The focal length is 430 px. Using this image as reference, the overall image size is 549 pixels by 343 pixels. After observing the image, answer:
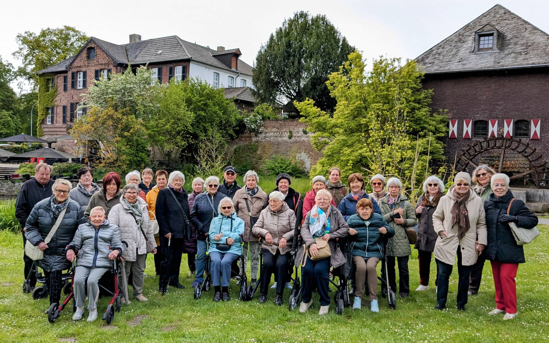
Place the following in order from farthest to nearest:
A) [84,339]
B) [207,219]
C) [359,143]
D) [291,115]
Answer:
1. [291,115]
2. [359,143]
3. [207,219]
4. [84,339]

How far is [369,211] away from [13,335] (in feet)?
14.7

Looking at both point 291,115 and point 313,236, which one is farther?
point 291,115

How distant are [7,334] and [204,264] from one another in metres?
2.71

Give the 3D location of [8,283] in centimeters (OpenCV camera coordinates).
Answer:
(-429, 181, 700)

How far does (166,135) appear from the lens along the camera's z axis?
1096 inches

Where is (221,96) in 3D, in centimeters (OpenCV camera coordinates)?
(-365, -519, 2992)

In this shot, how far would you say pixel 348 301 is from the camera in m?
5.87

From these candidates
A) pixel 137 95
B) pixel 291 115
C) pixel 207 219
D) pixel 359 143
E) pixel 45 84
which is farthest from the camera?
pixel 45 84

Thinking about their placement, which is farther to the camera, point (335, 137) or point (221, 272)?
point (335, 137)

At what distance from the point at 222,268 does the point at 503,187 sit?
3.86 metres

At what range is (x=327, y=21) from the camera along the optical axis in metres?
33.1

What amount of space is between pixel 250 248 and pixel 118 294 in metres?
2.08

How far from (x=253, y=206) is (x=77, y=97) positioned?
37127mm

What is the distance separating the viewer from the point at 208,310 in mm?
5746

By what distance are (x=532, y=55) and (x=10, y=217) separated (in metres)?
23.4

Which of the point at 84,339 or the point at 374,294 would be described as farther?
the point at 374,294

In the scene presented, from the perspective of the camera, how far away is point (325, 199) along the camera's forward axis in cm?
582

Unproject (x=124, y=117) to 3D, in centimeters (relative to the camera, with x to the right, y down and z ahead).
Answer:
(-885, -319, 2559)

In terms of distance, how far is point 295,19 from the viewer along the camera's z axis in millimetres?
33312

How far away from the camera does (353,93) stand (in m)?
21.2

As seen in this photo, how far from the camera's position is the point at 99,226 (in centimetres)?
554

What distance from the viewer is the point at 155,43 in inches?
1543
